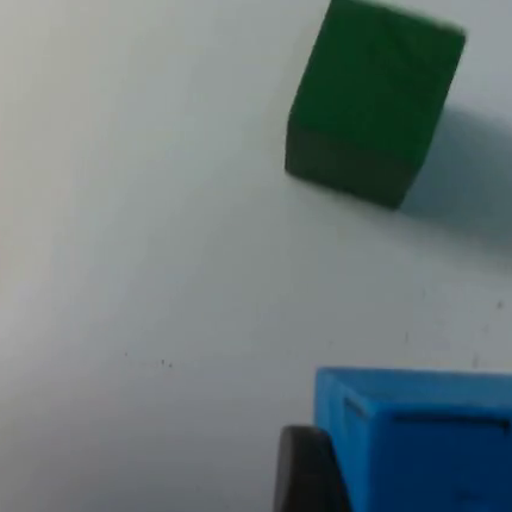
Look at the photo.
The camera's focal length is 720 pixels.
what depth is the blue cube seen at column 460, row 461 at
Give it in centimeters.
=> The distance from the camera to the blue cube seen at column 460, row 461 is 9.1 centimeters.
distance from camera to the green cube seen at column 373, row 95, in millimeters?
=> The green cube seen at column 373, row 95 appears at a camera distance of 247 millimeters.
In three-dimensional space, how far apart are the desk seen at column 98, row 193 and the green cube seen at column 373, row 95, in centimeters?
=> Measured point to point, the desk seen at column 98, row 193 and the green cube seen at column 373, row 95 are 12.0 centimeters apart.
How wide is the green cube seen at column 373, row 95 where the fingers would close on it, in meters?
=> A grasp on the green cube seen at column 373, row 95 requires a jaw opening of about 0.048 meters.
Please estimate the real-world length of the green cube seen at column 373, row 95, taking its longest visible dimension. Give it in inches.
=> From one end to the other, the green cube seen at column 373, row 95 is roughly 2.7 inches.
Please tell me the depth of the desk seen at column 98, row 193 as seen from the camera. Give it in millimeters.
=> The desk seen at column 98, row 193 is at a depth of 305 millimeters.
